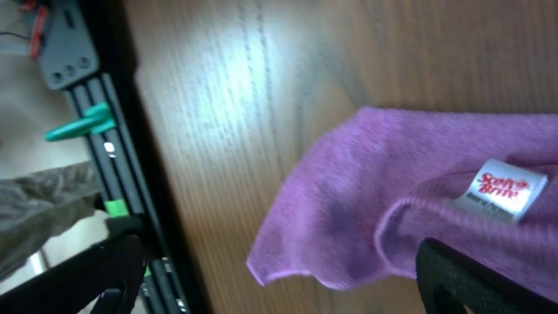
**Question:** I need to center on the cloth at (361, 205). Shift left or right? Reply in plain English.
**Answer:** To reach the cloth at (361, 205), the hand has to go right.

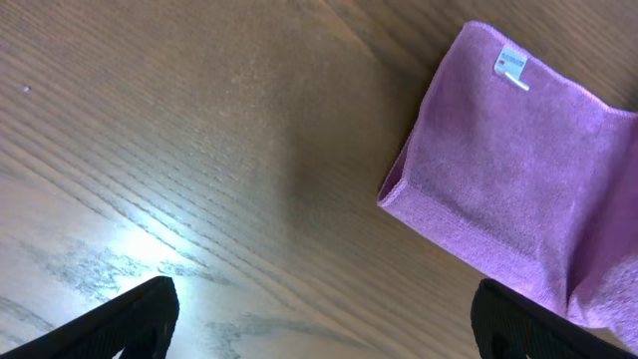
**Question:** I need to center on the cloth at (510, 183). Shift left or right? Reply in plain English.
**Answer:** To reach the cloth at (510, 183), the hand has to go right.

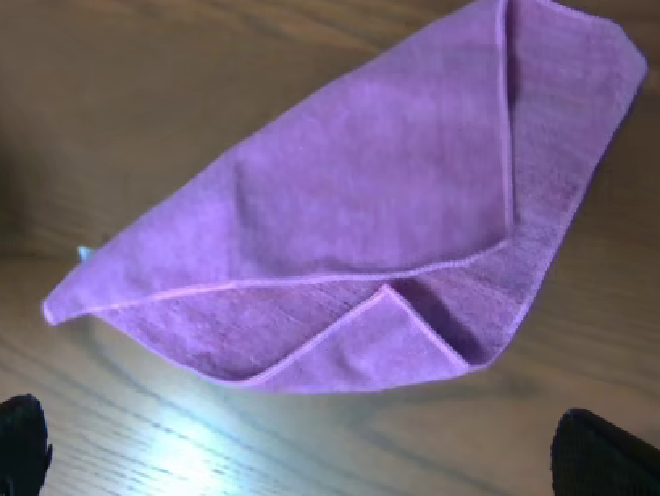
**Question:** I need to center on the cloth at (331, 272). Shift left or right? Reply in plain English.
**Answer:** To reach the cloth at (331, 272), the hand has to go right.

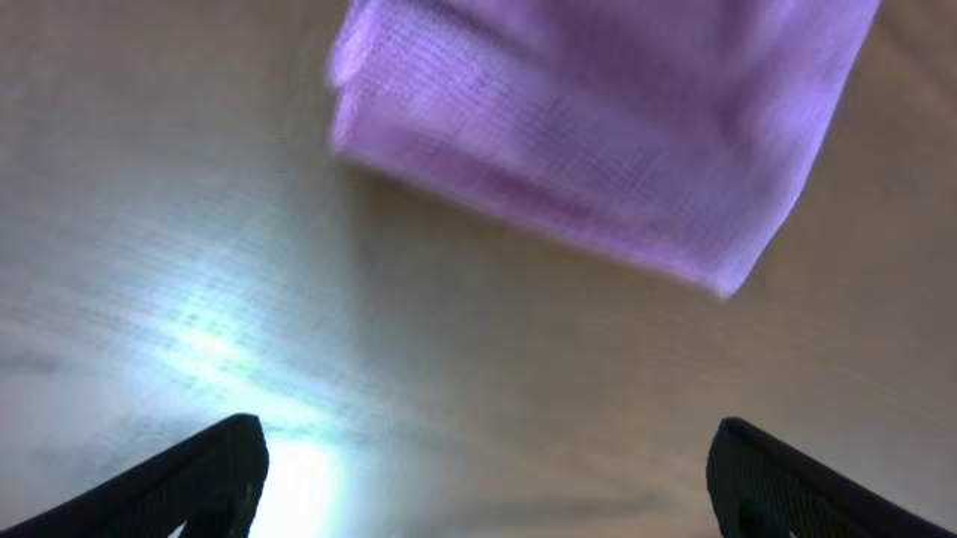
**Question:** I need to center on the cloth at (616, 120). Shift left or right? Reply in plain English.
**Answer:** To reach the cloth at (616, 120), the hand has to go right.

